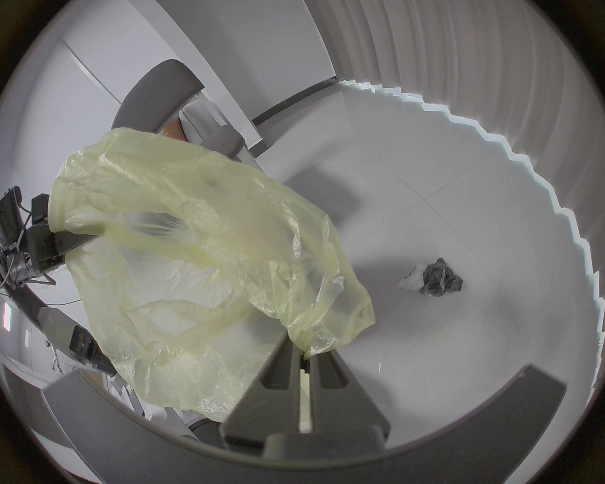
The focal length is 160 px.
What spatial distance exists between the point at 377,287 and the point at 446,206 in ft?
1.34

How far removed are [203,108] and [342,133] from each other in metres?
0.92

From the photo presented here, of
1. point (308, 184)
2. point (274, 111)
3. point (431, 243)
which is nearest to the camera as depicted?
point (431, 243)

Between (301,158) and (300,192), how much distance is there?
0.951 feet

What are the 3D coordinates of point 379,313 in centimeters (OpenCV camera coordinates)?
(23.4, 21.4, 44.7)

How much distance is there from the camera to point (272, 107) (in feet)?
4.74

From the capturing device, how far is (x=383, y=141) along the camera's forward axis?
73.4cm

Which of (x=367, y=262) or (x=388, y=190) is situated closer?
(x=367, y=262)

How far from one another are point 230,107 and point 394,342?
4.795 feet

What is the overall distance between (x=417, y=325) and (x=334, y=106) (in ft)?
5.18

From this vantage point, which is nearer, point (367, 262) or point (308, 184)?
point (367, 262)

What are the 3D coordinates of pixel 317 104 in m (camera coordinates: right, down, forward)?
(0.144, -1.308, 1.260)

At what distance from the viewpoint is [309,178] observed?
81.9 cm

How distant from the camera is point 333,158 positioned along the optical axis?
0.82 metres

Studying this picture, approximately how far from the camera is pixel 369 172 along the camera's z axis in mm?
683

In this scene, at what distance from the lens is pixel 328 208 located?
687 millimetres

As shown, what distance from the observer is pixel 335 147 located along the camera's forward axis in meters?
0.86

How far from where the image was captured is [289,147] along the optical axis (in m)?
1.04

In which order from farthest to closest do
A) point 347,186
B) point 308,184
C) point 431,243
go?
point 308,184 → point 347,186 → point 431,243

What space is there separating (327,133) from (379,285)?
0.99 metres

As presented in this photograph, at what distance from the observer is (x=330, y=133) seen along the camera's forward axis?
0.94m

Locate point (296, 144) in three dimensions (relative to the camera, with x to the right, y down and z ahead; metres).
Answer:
(-0.041, -0.676, 1.027)

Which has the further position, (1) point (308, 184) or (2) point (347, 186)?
(1) point (308, 184)
